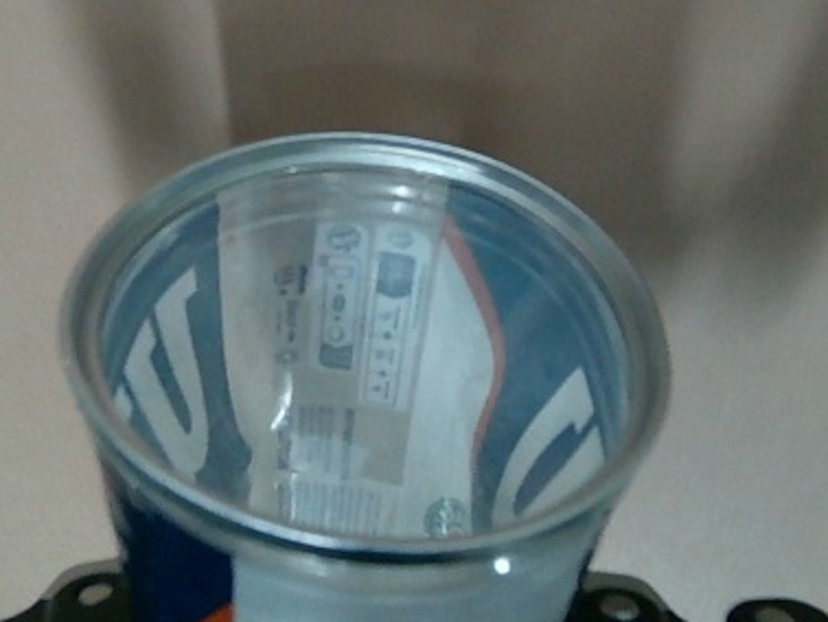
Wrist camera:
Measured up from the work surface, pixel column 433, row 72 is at 0 centimetres.
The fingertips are 3 centimetres off the work surface.
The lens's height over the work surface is 13 centimetres.
